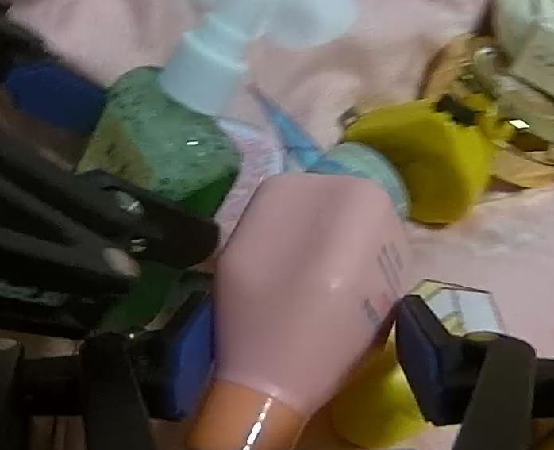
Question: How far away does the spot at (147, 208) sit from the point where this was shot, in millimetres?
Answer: roughly 136 millimetres

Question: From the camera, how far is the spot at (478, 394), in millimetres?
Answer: roughly 79 millimetres

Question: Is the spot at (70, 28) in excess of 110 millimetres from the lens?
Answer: yep

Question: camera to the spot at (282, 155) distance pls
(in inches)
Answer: roughly 8.8 inches

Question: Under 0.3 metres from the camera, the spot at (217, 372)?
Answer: yep

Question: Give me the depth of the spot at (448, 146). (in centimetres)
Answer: roughly 20.6 centimetres

